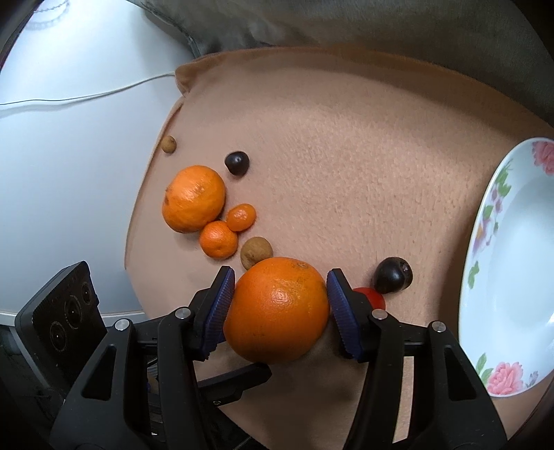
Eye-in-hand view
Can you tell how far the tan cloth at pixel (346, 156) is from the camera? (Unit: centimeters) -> Approximately 15.5cm.
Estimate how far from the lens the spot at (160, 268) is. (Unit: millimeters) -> Approximately 275mm.
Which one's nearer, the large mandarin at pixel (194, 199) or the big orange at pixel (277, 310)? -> The big orange.
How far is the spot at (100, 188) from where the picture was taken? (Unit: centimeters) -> Approximately 26.4cm.
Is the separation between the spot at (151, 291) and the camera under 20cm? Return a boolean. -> False
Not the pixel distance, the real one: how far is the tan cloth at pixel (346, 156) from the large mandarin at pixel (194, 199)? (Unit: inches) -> Approximately 5.3in.
